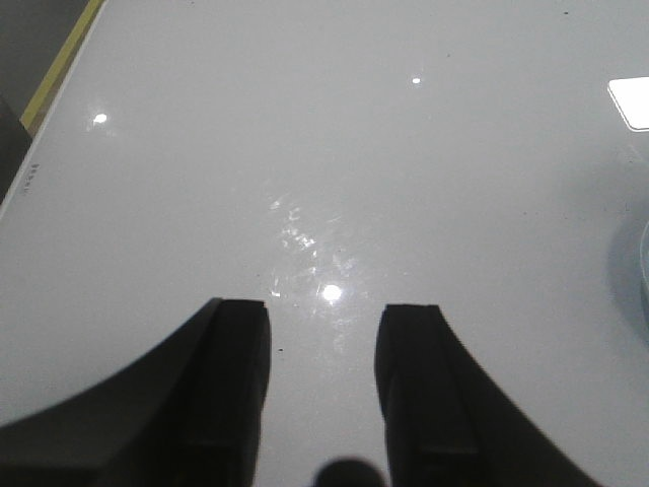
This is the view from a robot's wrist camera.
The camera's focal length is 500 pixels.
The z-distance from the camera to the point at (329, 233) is 0.438 m.
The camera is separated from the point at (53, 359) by 0.390 m.
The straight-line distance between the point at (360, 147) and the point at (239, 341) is 0.417 m.
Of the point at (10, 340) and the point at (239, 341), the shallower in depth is the point at (239, 341).
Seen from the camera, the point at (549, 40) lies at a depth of 0.577 m.
